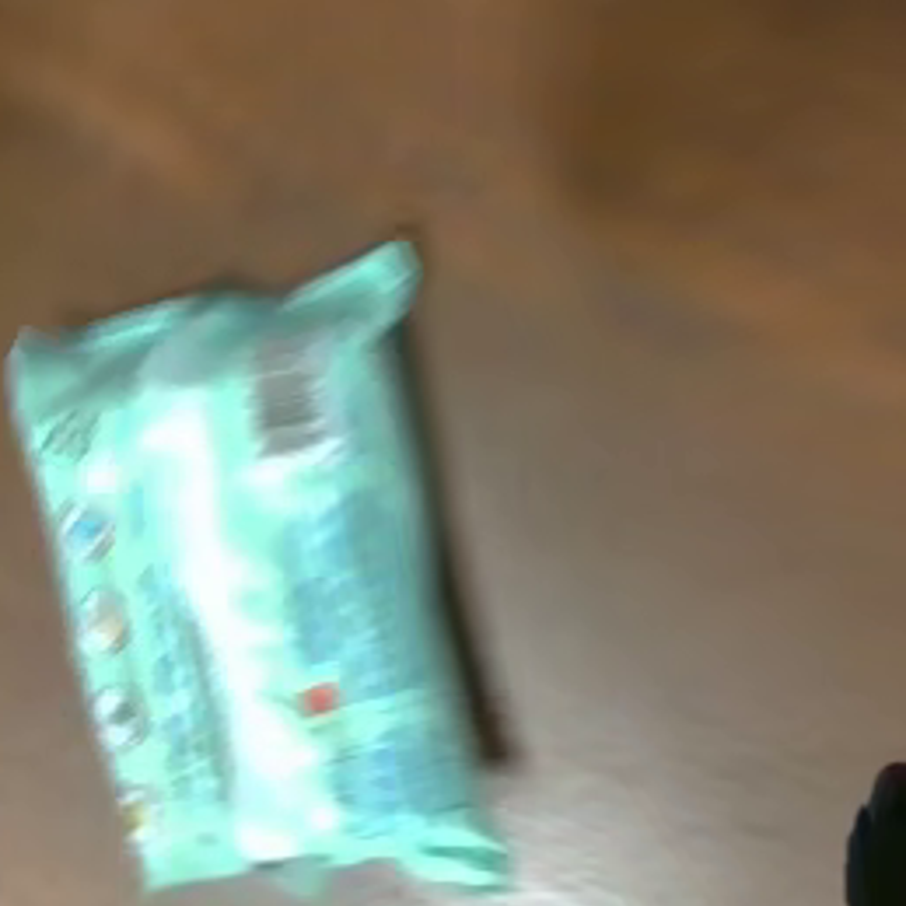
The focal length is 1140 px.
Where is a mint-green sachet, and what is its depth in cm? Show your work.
Location: (211, 411)
Opposite edges: (209, 295), (294, 869)
Span in the image = √((294 − 209)² + (869 − 295)²) = 580 px
Actual span ≈ 12.8 cm
Depth = focal length × actual span ÷ span in the image = 1140 × 12.8 ÷ 580 = 25.2 cm
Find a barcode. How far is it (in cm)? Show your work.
Location: (292, 386)
Opposite edges: (279, 340), (297, 454)
Span in the image = √((297 − 279)² + (454 − 340)²) = 115 px
Actual span ≈ 2.4 cm
Depth = focal length × actual span ÷ span in the image = 1140 × 2.4 ÷ 115 = 23.8 cm
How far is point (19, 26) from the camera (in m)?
0.247
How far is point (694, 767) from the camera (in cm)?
23.9
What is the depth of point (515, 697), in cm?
24.4
